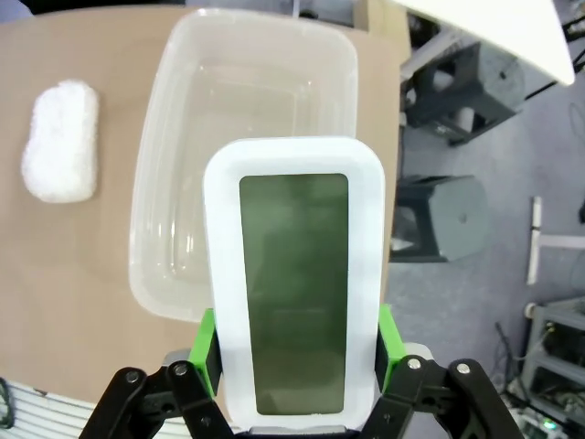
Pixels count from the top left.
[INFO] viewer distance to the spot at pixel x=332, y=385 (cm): 12.2
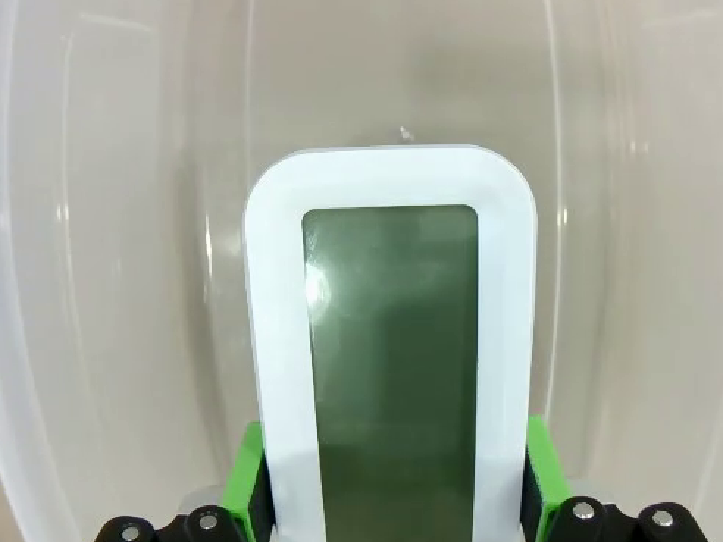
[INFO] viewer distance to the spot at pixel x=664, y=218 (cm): 17.4
